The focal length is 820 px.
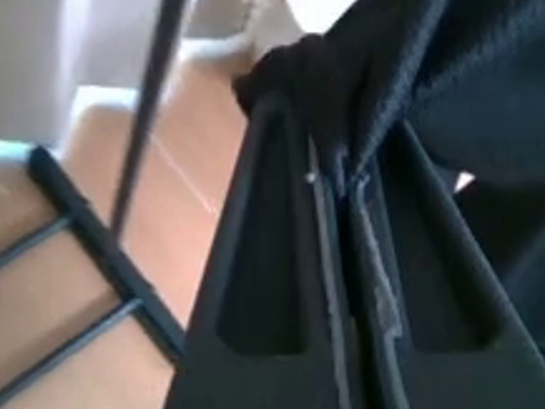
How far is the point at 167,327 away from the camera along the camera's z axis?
3.896 feet

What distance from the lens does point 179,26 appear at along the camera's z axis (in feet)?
2.27

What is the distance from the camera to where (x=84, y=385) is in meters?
1.16

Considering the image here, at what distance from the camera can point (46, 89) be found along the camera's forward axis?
107.8cm

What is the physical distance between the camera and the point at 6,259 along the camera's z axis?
47.07 inches

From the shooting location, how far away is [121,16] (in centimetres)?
113.5

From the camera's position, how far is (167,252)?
4.127 ft

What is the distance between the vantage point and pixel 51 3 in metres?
0.90

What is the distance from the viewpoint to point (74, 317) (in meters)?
1.19
